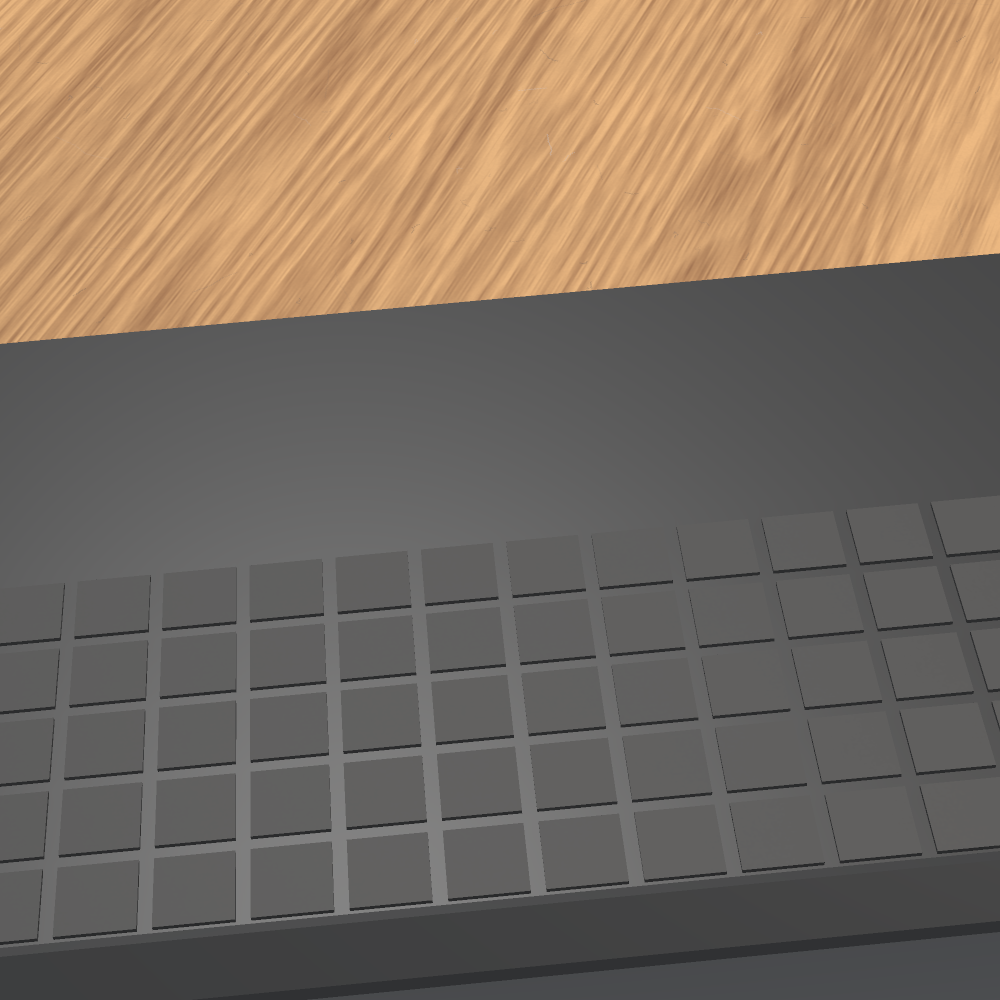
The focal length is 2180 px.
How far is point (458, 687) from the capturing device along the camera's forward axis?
456mm

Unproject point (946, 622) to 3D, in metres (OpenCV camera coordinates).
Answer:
(0.094, 0.026, 0.462)

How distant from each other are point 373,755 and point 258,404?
0.110 meters

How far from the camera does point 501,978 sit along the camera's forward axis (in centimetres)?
21.7

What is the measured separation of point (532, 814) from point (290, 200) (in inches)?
8.83

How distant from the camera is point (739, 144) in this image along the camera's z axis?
602mm

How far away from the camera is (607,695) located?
1.489ft

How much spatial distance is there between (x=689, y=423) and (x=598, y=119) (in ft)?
0.452

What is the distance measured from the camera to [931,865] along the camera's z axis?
0.721 feet

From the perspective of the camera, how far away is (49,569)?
0.486m

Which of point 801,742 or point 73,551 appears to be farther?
point 73,551

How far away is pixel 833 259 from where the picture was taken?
56.6cm

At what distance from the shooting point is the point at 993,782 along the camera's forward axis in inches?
17.03

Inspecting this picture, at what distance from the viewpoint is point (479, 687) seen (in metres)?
0.456

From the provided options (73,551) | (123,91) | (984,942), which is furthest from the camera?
(123,91)

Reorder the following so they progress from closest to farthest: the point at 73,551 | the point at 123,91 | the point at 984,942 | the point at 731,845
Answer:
the point at 984,942 → the point at 731,845 → the point at 73,551 → the point at 123,91

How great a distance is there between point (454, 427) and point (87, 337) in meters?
0.099

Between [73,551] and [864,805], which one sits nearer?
[864,805]

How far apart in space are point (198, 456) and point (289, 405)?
0.085 ft

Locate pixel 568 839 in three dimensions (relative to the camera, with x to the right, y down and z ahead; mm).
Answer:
(13, 67, 428)

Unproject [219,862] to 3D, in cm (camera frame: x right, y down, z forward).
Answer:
(-5.5, 7.1, 42.8)

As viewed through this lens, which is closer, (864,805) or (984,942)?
(984,942)

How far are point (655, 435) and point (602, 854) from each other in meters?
0.118
